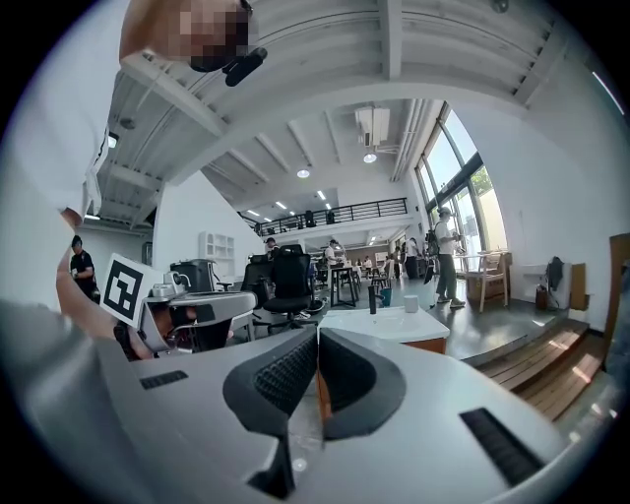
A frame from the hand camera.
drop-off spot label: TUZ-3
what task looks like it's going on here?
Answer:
someone seems to be using or setting up a gripper near a white table, but the exact task isn't clear.
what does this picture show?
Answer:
a fisheye view from a gripper with dark textured fingers, looking out over a bright, high-ceilinged workspace with people, chairs and tables.
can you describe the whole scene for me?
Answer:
it's a big white indoor space with a beamed ceiling, tall windows on the right and a railed upper level at the back. several people are standing around, and there are black office chairs, a white table with a few items on it and some wooden steps. a gripper with dark fingers fills the bottom of the view, and someone with a blurred face is close by at the top.
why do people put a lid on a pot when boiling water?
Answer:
it traps the heat so the water boils faster.
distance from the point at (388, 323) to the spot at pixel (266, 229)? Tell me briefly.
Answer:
roughly 28.0 ft
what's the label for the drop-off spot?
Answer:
it's TUZ-3
